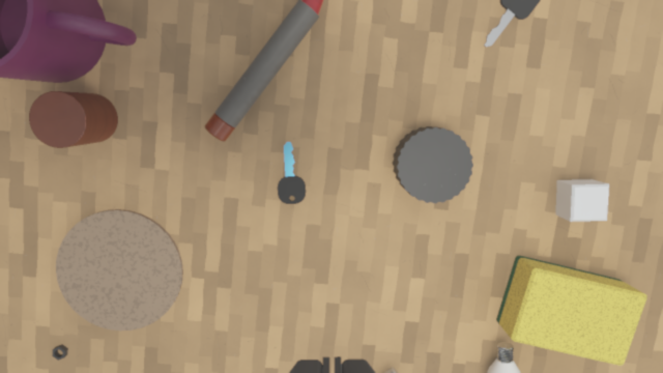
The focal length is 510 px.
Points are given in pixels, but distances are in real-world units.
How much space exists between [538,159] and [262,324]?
0.799 ft

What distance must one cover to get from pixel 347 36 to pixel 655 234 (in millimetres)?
277

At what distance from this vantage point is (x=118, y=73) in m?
0.366

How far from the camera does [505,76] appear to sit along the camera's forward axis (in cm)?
37.2

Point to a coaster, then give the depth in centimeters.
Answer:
[119,269], 38.4 centimeters

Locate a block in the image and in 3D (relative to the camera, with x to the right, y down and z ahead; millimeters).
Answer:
(582, 200), at (176, 10, 360)

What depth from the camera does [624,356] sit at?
368 millimetres

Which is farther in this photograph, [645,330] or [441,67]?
[645,330]

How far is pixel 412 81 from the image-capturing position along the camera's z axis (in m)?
0.371

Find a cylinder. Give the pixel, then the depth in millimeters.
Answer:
[73,118], 320 millimeters

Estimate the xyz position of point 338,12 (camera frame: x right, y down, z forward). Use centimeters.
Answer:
(0.5, -12.3, 36.3)

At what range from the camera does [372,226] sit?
0.387 metres

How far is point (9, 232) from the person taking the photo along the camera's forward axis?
38.2cm

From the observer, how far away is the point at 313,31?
0.364m

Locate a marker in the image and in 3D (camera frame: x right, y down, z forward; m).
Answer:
(263, 68), at (-0.046, -0.080, 0.350)

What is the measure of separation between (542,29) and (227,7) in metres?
0.225

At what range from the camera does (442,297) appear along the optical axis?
1.300 ft

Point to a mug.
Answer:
(54,45)

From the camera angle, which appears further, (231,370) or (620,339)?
(231,370)

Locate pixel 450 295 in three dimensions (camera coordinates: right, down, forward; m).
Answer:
(0.092, 0.084, 0.396)

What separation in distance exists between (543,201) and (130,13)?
0.330 metres

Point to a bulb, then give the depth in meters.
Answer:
(503, 360), 0.387 meters
